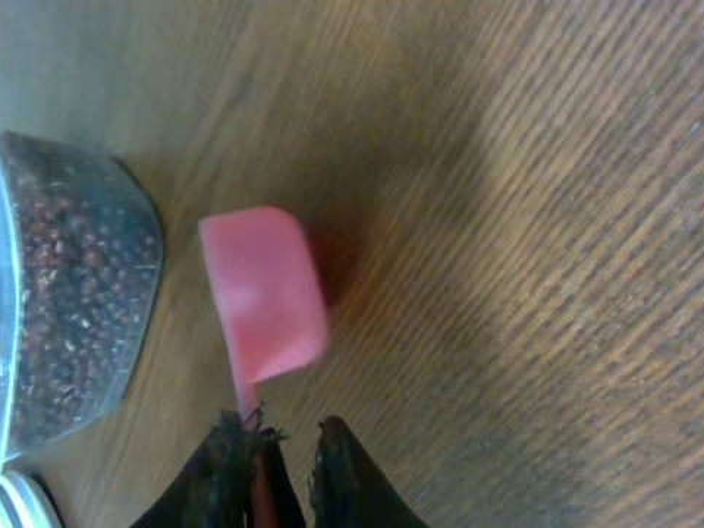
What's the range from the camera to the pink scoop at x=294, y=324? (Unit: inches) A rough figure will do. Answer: About 5 inches
